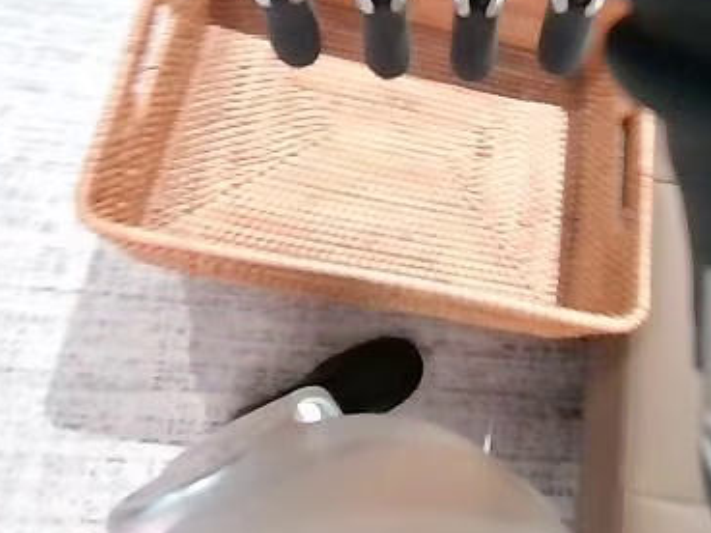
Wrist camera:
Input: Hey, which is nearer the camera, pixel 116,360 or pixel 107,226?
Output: pixel 107,226
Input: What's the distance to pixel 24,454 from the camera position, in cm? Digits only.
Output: 56.5
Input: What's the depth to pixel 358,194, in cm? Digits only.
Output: 55.2
